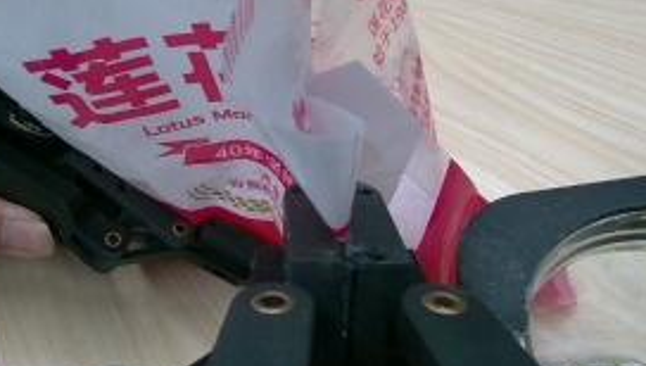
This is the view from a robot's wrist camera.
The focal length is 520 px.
Prompt: In three-dimensional space, how far apart are the surface at x=542, y=81 and the surface at x=115, y=184 in inches?
Response: 8.3 inches

Prompt: what depth is the surface at x=115, y=184 at
Give it in inches.
Response: 6.4 inches

Prompt: Quick one: depth of the surface at x=355, y=229 in inches?
Response: 3.5 inches

Prompt: The surface at x=53, y=84 to the surface at x=613, y=222, how far in inches?
Response: 4.8 inches

Prompt: Tell me the distance from the camera to the surface at x=583, y=234. Give it in inches.
Response: 4.3 inches

Prompt: Is the distance from the camera to the surface at x=542, y=81 smaller than the distance from the camera to the surface at x=150, y=300? Answer yes or no.
Response: no

Prompt: i need the depth for the surface at x=613, y=222
Give it in inches.
Response: 4.3 inches

